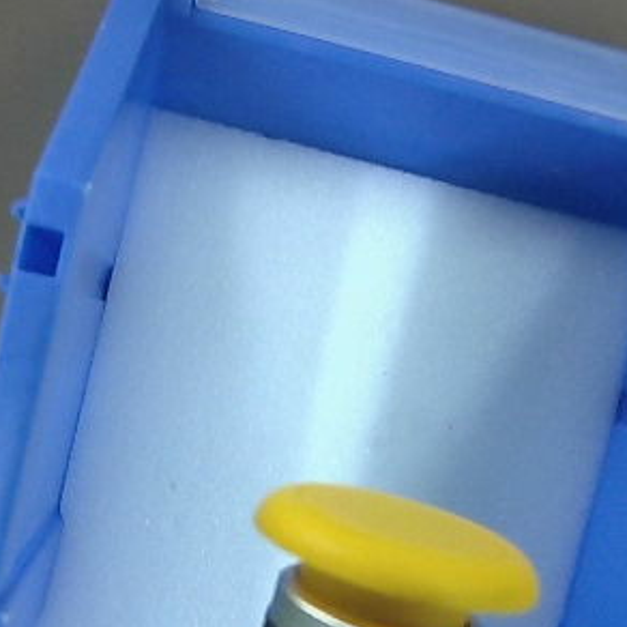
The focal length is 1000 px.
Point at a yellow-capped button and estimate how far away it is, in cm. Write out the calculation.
Location: (391, 563)
Endpoints: (256, 521), (523, 610)
Size in pixels = sqrt((523 - 256)^2 + (610 - 521)^2) = 281 px
Real size: about 4.2 cm
Distance from the camera = focal length * real size / size in pixels = 1000 * 4.2 / 281 = 14.9 cm
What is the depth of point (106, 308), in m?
0.330
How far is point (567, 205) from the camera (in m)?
0.335
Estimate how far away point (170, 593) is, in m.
0.335
